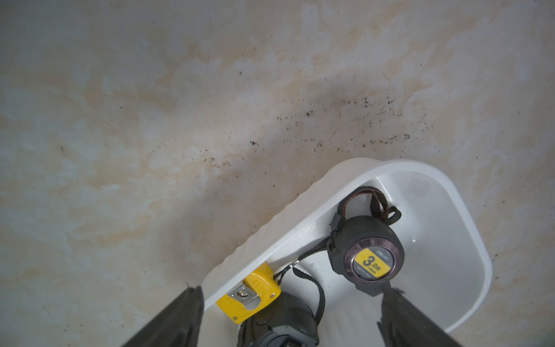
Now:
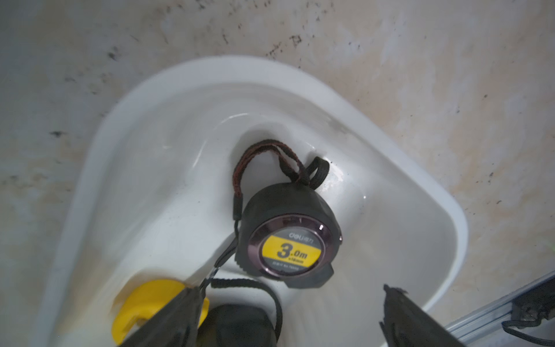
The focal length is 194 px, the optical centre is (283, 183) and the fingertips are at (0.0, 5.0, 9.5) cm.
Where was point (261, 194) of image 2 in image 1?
[357, 219]
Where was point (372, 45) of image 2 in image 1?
[446, 152]
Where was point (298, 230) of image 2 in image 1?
[383, 249]
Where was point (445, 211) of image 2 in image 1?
[482, 259]
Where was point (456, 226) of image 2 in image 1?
[485, 269]
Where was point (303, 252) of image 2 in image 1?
[379, 265]
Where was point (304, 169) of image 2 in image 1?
[386, 212]
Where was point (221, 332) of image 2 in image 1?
[286, 311]
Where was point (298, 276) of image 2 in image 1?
[367, 282]
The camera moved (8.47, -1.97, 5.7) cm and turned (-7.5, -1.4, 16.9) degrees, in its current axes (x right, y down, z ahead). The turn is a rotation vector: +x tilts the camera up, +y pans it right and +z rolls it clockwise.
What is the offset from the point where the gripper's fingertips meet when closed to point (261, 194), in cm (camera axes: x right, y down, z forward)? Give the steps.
Match in image 1: (357, 219)
Lens distortion: small
Corrected for the turn = (357, 219) rotated by (7.5, 1.4, -16.9) degrees = (365, 170)
Disparity in x = 365 - 261 = 104 px
Pixels from centre = 365 - 283 = 82 px
Depth = (focal length * move right - pixels from centre * move ahead) / disparity = (194 * 8.47 - 82 * 5.7) / 104 = (1643.18 - 467.4) / 104 = 1175.78 / 104 = 11.3 cm
Right of the camera = (x - centre x) * depth / focal length = (261 - 283) * 11.3 / 194 = -1.3 cm
Down from the camera = (y - centre y) * depth / focal length = (194 - 183) * 11.3 / 194 = 0.6 cm
From the fingertips = (right, down, depth) - fingertips = (-1.3, 0.6, 11.3) - (0.0, 5.0, 9.5) = (-1.3, -4.4, 1.8) cm
Between the fingers? no
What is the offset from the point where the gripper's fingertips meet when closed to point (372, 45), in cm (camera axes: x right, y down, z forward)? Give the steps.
Match in image 1: (446, 152)
Lens distortion: small
Corrected for the turn = (446, 152) rotated by (7.5, 1.4, -16.9) degrees = (441, 74)
Disparity in x = 441 - 372 = 69 px
Pixels from centre = 441 - 283 = 158 px
Depth = (focal length * move right - pixels from centre * move ahead) / disparity = (194 * 8.47 - 158 * 5.7) / 69 = (1643.18 - 900.6) / 69 = 742.58 / 69 = 10.8 cm
Right of the camera ~ 4.9 cm
Down from the camera ~ -7.3 cm
From the fingertips = (right, down, depth) - fingertips = (4.9, -7.3, 10.8) - (0.0, 5.0, 9.5) = (4.9, -12.3, 1.3) cm
Between the fingers? no
